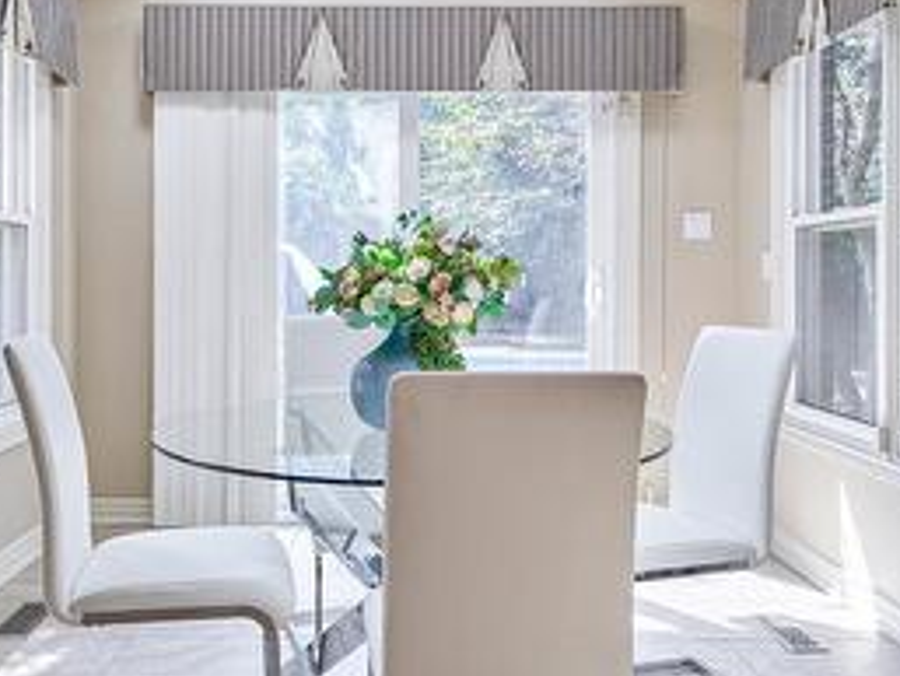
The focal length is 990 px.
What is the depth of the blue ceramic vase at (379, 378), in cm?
253.3
